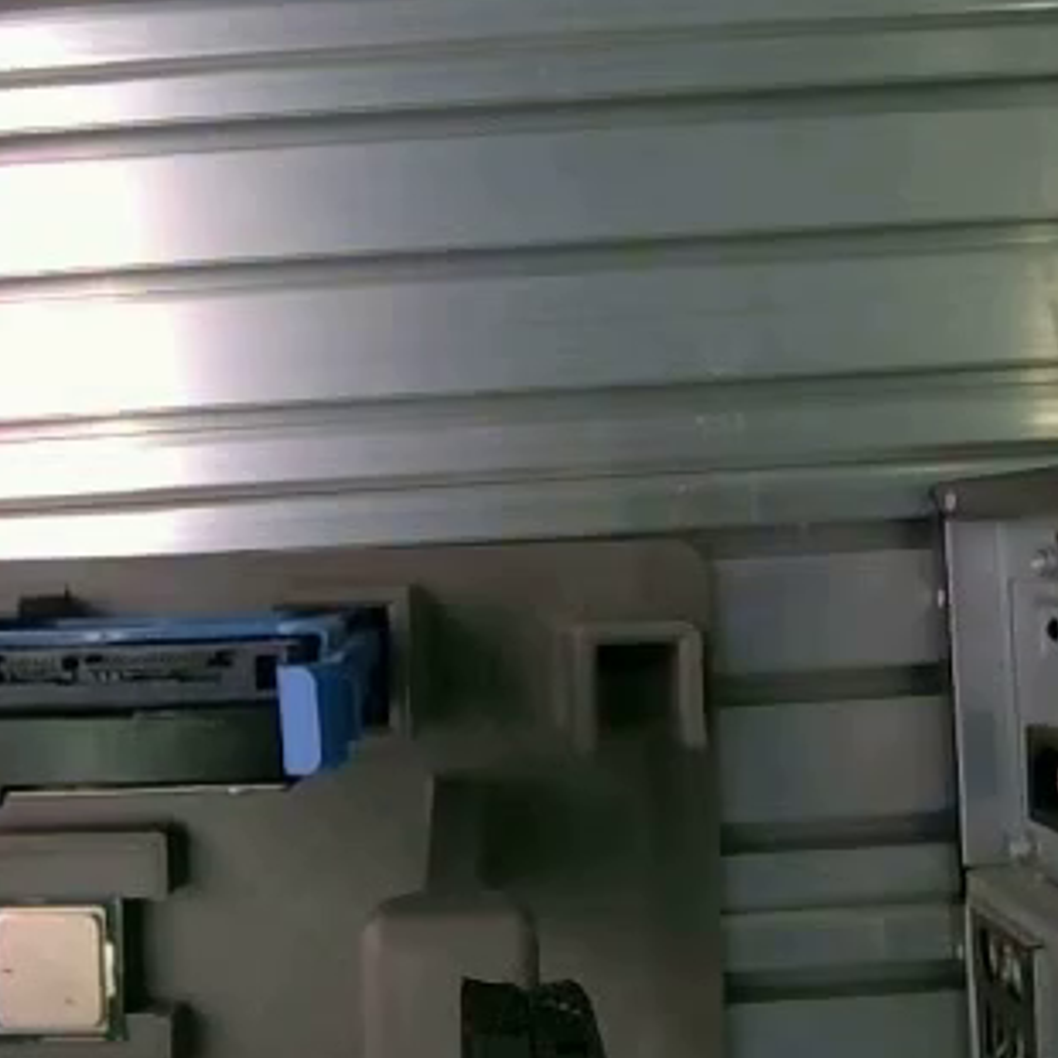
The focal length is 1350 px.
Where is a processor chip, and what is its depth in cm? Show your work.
Pixel: (49, 953)
Edges: (49, 906), (49, 1035)
Size in pixels = 1035 − 906 = 129 px
Actual size ≈ 3.3 cm
Distance from the camera = focal length × actual size / size in pixels = 1350 × 3.3 / 129 = 34.5 cm
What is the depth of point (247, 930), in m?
0.36
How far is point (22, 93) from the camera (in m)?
0.37
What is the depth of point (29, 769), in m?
0.21
